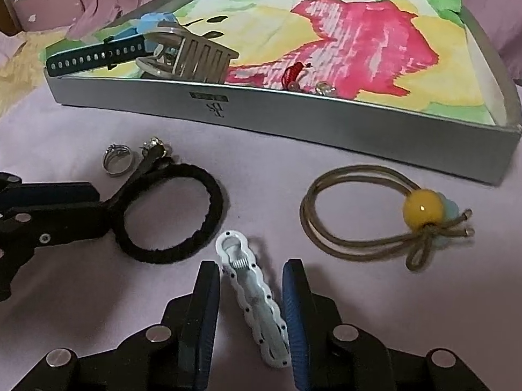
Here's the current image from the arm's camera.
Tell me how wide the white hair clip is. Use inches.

0.5

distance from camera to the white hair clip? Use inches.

4.8

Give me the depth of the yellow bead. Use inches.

4.6

